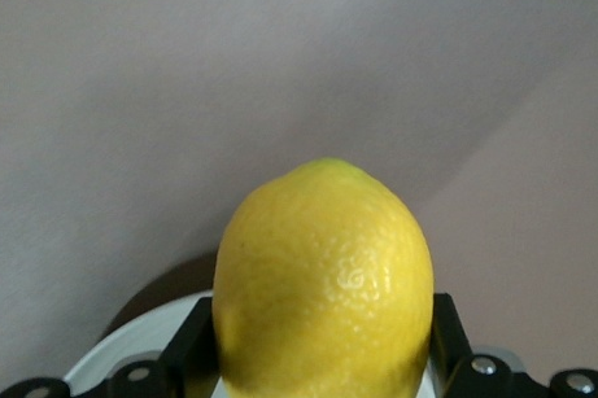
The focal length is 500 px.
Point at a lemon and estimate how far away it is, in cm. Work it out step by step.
Position in the image: (324, 271)
Edges: (213, 298), (431, 298)
Size in pixels = 431 - 213 = 218 px
True size ≈ 5.9 cm
Depth = focal length × true size / size in pixels = 500 × 5.9 / 218 = 13.5 cm
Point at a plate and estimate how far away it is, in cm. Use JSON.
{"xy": [140, 339], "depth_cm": 23.8}
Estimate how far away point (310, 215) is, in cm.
13.0
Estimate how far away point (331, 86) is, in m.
0.25
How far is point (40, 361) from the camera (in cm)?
24.7
